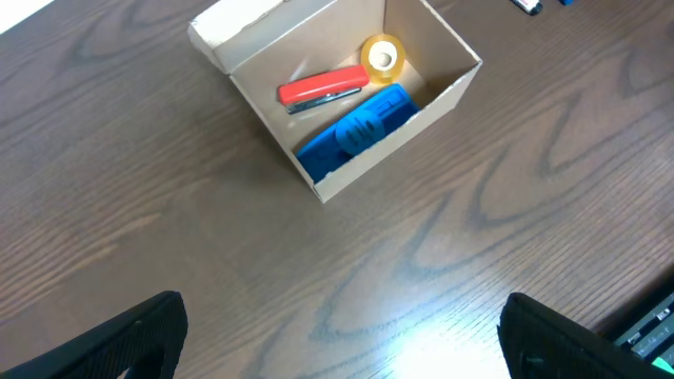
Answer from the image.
To get the blue magnetic whiteboard duster at 384,112 onto the tape roll at 382,54, is the required image direction down or up? Up.
To line up with the blue magnetic whiteboard duster at 384,112, should the gripper head left or head right? Right.
If the camera-carrying gripper advances 18 centimetres, do the fingertips stop short of the point even with the tape roll at 382,54? Return a boolean. True
Should the robot shift its gripper right or left to make more space between the gripper and the tape roll at 382,54? Left.
